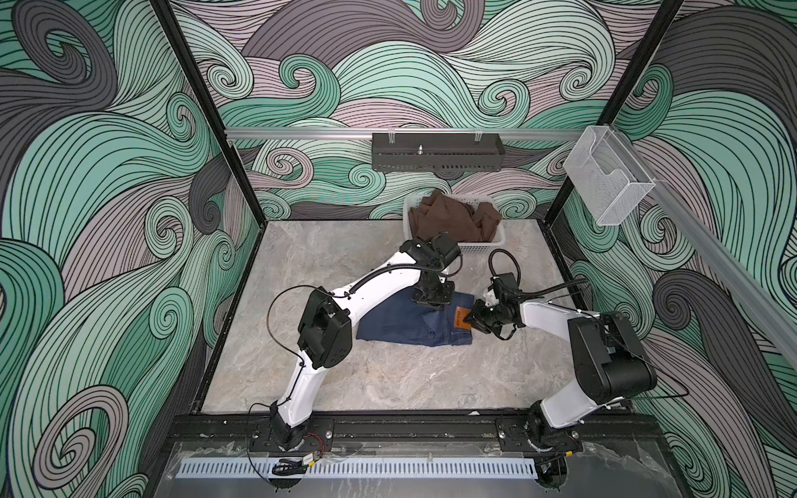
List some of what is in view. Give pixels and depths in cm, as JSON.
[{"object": "black base rail", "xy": [337, 433], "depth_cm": 75.5}, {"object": "white slotted cable duct", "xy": [497, 468], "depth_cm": 71.1}]
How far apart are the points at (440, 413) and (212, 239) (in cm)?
85.2
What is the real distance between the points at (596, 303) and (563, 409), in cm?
55.8
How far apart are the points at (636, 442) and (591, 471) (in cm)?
13.8
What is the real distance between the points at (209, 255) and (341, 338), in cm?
66.0
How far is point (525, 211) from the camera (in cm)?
127.3
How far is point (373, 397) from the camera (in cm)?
81.1
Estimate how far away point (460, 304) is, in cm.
96.7
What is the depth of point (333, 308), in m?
0.549
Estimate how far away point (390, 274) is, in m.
0.573
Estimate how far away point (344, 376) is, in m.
0.845
